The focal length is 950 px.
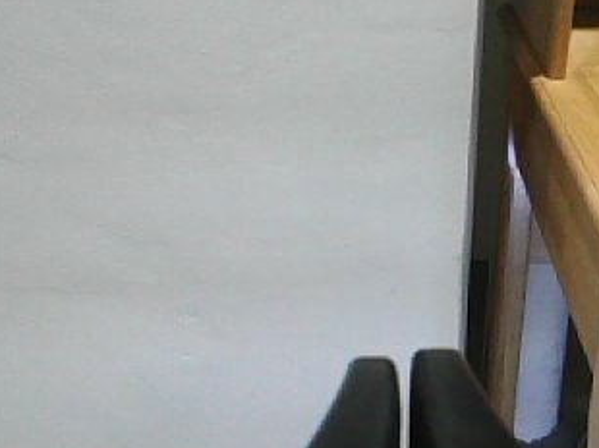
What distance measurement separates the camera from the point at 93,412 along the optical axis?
97.3 centimetres

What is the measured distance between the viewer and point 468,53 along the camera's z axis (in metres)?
0.78

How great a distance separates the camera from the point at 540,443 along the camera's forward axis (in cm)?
132.7

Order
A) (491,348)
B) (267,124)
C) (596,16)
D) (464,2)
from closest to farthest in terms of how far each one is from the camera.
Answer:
(464,2)
(267,124)
(596,16)
(491,348)

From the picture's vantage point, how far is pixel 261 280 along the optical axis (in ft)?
2.94

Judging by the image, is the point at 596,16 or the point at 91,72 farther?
the point at 596,16

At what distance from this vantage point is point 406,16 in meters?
0.77

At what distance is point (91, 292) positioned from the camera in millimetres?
908

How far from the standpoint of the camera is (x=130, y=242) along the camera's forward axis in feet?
2.89

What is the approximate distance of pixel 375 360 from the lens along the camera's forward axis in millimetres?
115

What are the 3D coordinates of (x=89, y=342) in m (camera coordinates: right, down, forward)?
(-0.195, 0.111, 0.934)

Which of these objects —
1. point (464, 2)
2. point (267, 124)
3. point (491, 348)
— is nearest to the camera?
point (464, 2)

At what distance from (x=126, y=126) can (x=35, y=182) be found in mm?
97

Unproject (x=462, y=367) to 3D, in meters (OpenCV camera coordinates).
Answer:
(0.020, 0.017, 0.114)

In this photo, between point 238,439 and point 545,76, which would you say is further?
point 238,439

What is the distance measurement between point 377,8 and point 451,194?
0.18m

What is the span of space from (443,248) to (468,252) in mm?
25

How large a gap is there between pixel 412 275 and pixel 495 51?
257 millimetres

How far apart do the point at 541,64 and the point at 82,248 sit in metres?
0.44

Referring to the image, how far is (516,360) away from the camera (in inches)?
43.97

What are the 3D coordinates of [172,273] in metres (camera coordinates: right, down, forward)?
(-0.114, 0.045, 0.894)

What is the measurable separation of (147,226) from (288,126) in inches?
6.30

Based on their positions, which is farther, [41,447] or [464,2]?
[41,447]
